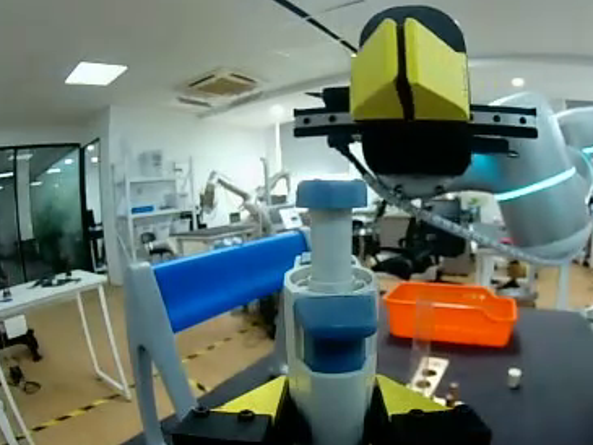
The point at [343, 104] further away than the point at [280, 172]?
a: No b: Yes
a
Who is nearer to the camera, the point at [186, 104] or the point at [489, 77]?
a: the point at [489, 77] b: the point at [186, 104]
a
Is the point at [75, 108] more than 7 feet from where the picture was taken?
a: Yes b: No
a
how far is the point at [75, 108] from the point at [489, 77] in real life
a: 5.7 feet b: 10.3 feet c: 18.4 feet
c
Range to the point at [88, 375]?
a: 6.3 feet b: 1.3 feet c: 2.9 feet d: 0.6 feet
a
